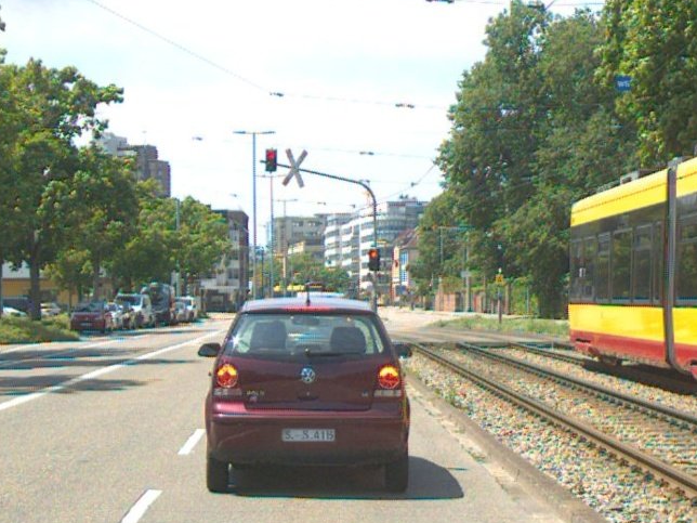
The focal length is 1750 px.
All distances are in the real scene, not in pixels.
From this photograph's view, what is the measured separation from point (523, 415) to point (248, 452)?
10.4 metres

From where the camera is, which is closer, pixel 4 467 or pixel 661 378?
pixel 4 467

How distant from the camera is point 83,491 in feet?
44.9

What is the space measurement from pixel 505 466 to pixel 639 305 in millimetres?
14321

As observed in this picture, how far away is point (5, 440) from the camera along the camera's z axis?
18335 millimetres

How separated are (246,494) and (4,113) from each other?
40.0m

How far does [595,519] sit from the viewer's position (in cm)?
1129

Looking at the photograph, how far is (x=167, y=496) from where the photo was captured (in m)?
13.4

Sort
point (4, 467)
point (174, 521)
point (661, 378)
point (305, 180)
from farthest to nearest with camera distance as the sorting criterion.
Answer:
1. point (305, 180)
2. point (661, 378)
3. point (4, 467)
4. point (174, 521)

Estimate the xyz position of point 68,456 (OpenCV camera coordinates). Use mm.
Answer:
(-2651, 1761, 16506)

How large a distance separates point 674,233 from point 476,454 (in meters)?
10.9

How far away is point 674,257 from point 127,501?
15.7m

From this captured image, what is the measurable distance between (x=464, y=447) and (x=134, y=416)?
5.91 metres

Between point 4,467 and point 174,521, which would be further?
point 4,467

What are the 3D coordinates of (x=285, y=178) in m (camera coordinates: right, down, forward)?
(-2.19, -2.75, 60.52)

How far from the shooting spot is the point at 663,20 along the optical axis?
50.5m

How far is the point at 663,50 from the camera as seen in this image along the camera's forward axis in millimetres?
51565

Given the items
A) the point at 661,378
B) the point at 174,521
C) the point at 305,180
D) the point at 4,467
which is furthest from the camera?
the point at 305,180

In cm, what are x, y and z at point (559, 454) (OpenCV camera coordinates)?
(204, 178, 1687)

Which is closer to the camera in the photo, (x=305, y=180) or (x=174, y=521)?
(x=174, y=521)

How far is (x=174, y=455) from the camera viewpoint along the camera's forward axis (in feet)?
54.8

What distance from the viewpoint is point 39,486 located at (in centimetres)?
1396

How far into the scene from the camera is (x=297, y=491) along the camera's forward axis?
13578 mm
